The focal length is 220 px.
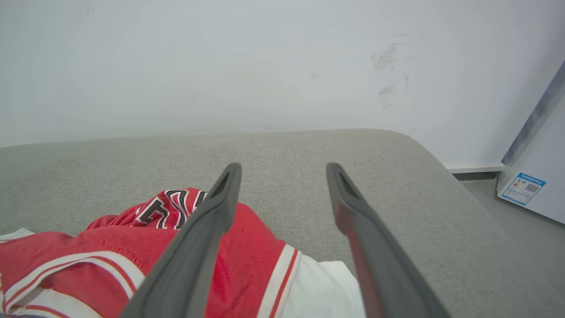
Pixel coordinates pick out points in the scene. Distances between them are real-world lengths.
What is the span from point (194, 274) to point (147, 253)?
0.16 m

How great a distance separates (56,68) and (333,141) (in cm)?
75.2

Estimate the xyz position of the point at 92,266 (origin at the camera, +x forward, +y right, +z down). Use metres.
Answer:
(0.174, -0.161, 0.094)

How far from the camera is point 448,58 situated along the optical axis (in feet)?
1.83

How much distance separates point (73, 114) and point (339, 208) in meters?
0.86

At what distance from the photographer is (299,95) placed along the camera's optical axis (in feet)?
2.00

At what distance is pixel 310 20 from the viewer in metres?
0.50

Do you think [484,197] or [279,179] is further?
[484,197]

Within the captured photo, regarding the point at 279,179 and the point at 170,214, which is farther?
the point at 279,179

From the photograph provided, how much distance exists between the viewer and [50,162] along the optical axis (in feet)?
1.28

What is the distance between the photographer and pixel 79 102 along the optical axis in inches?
23.84

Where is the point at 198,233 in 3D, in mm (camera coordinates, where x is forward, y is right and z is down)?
(70, -27, 25)

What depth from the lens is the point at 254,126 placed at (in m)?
0.66

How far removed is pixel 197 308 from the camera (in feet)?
0.20

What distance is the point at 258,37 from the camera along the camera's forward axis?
0.52 metres

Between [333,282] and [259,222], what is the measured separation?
9.1 cm

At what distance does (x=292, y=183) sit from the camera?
322mm

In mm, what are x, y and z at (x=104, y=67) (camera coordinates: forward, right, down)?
(552, -470, -234)

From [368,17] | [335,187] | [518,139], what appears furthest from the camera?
[518,139]

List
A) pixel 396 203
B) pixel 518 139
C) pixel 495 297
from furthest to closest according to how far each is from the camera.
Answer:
pixel 518 139 → pixel 396 203 → pixel 495 297

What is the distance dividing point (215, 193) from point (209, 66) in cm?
55.7

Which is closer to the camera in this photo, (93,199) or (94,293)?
(94,293)

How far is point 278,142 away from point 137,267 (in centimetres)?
30.2
